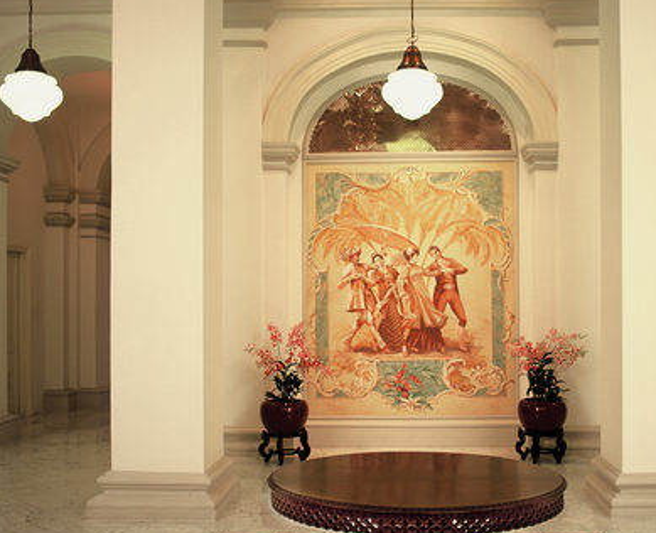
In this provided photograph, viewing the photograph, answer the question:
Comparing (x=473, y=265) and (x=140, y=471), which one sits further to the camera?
(x=473, y=265)

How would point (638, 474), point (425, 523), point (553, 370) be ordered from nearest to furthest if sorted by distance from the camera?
point (425, 523) < point (638, 474) < point (553, 370)

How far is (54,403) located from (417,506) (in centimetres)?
1086

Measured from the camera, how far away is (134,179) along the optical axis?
6.08 meters

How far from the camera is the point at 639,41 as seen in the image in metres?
5.87

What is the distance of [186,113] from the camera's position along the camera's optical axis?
6.08 meters

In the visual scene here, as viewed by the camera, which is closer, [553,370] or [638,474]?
[638,474]

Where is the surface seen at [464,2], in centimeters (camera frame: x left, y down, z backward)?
(-154, -293, -868)

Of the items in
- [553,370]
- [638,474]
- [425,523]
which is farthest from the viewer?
[553,370]

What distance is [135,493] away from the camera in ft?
19.2

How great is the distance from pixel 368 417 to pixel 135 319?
3846mm

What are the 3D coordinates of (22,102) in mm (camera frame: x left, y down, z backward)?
(2772, -1486, -7359)

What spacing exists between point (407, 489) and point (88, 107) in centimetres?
1124

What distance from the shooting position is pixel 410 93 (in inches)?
278

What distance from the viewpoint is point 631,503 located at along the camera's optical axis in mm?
5514

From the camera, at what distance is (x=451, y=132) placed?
936 centimetres

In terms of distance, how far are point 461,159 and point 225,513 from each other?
5.20 meters

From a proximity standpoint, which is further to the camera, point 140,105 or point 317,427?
point 317,427

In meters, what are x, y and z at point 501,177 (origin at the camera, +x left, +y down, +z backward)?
(-2.10, -1.06, -9.17)

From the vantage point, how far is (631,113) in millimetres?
5825

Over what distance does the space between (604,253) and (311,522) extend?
3.93 metres

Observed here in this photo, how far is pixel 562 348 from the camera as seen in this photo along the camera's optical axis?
8.05 meters

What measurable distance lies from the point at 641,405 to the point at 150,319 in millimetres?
3830
